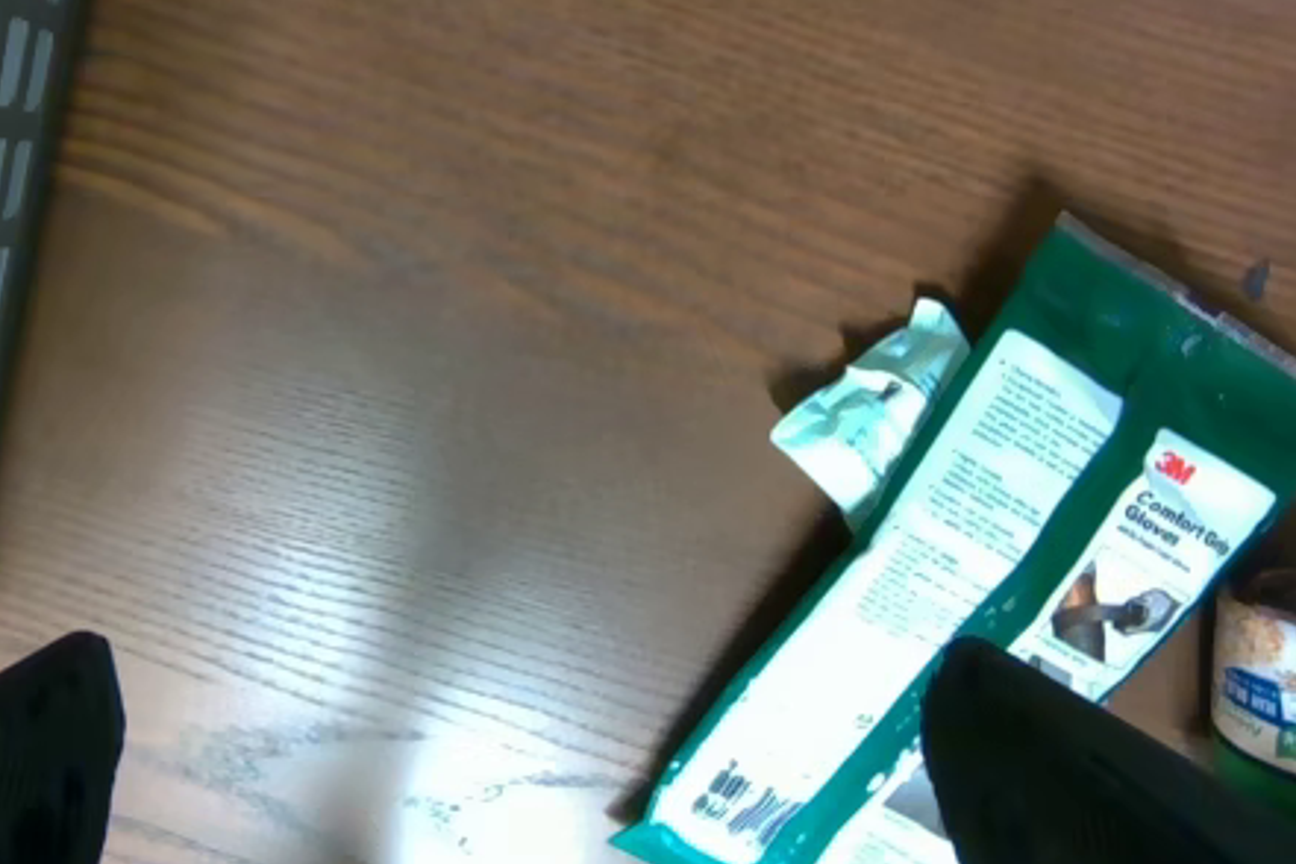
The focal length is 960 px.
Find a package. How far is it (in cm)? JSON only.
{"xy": [844, 433], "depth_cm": 35.6}
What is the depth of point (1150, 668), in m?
0.396
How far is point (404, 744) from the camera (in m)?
0.400
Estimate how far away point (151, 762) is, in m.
0.400
